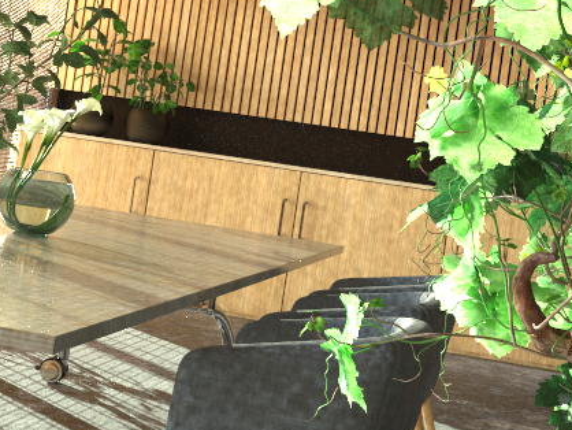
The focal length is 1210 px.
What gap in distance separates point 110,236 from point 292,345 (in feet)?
6.48

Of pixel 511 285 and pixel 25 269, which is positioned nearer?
pixel 511 285

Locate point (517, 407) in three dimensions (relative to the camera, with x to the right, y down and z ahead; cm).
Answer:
(145, 120, 763)

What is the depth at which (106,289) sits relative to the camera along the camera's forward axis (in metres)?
3.40

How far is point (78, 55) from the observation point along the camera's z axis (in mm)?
8180

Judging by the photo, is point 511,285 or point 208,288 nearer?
point 511,285

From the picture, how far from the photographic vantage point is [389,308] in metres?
4.11

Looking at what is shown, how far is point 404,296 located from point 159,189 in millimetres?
5555

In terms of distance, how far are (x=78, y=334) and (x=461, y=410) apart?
4.92m

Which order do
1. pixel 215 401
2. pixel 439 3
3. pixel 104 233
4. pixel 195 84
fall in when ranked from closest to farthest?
1. pixel 439 3
2. pixel 215 401
3. pixel 104 233
4. pixel 195 84

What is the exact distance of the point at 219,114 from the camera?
35.1 feet

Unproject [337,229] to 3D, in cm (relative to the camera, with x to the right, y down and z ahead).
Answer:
(41, 11, 969)

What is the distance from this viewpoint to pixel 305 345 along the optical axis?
3.23 m

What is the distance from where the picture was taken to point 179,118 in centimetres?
1077

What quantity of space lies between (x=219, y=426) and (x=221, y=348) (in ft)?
0.68

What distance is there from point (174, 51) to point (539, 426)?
499cm

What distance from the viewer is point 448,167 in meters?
1.51

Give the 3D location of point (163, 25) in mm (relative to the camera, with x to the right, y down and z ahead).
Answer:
(-1068, -1654, 10568)

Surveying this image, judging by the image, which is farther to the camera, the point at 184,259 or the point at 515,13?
the point at 184,259

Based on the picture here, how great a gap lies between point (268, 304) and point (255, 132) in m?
1.66

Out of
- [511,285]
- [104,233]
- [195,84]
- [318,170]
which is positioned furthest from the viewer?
[195,84]

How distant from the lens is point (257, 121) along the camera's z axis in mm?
10629

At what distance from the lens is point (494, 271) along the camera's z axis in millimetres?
1568
